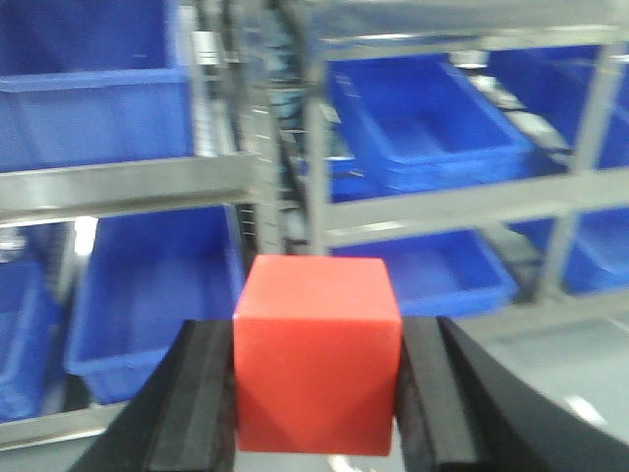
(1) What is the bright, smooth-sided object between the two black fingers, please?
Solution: It is a red block shaped like a cube.
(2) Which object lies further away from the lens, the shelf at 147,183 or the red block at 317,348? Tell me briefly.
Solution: The shelf, it's more distant.
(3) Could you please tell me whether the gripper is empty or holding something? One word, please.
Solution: Holding
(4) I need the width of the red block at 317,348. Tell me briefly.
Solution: That'd be about 3.4 centimetres.
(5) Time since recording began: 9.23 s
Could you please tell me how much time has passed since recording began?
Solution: 9.23 seconds
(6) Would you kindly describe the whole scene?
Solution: A gripper with black fingers holds a red block in the foreground. Behind it, blurred blue bins sit on a metal rack with several levels, above a pale grey surface.
